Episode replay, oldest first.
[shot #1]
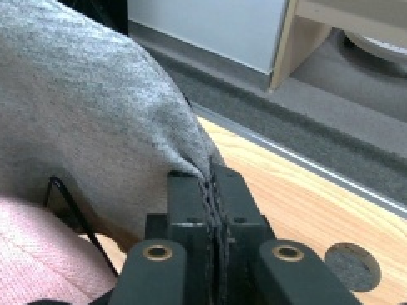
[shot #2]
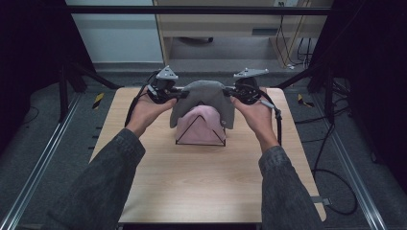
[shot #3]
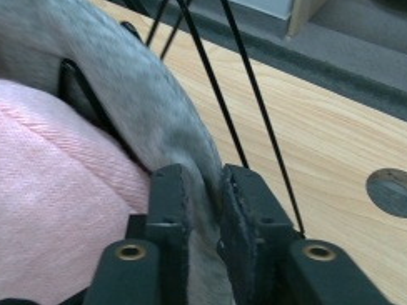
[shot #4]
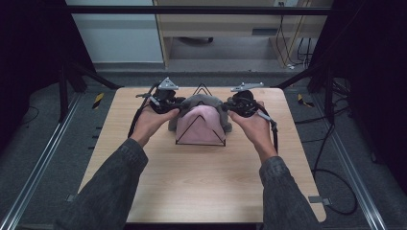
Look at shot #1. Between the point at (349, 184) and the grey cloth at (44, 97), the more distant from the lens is the point at (349, 184).
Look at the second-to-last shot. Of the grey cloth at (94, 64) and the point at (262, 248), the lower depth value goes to the point at (262, 248).
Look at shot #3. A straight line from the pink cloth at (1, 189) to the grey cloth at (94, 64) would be five centimetres long.
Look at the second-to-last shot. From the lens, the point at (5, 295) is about eleven centimetres away.
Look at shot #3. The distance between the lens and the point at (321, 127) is thirty-six centimetres.
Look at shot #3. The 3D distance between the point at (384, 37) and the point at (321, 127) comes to one hundred twenty-nine centimetres.
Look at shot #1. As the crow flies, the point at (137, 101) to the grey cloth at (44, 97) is three centimetres.
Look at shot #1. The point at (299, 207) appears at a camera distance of thirty-eight centimetres.
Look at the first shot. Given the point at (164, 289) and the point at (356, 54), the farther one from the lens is the point at (356, 54).
